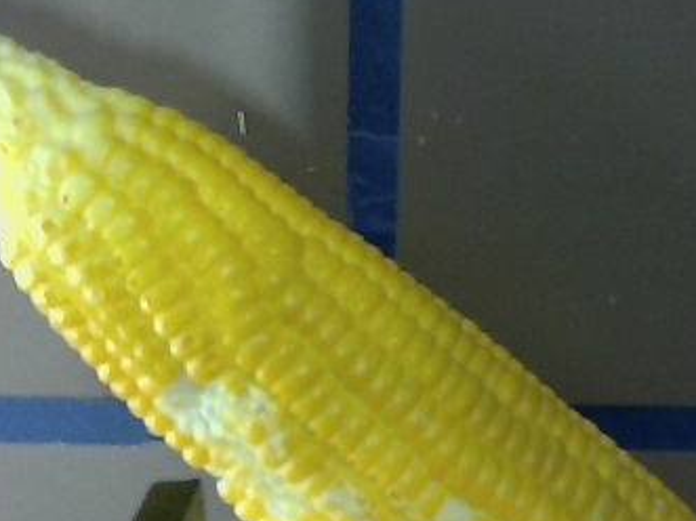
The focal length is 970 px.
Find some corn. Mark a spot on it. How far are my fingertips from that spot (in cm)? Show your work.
Where the fingertips would meet: pixel (495, 496), depth: about 16.0 cm
Corn: pixel (364, 427), depth: about 15.5 cm
Forward = object depth - fingertip depth = 15.5 - 16.0 = -0.5 cm
Right of the fingertips: about -2.1 cm
Down from the fingertips: about -1.3 cm
Straight-line distance = sqrt(forward^2 + right^2 + down^2) = sqrt((-0.5)^2 + (-2.1)^2 + (-1.3)^2) = 2.5 cm
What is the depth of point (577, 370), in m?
0.202
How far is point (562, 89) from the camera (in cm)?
19.3
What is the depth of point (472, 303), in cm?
20.0
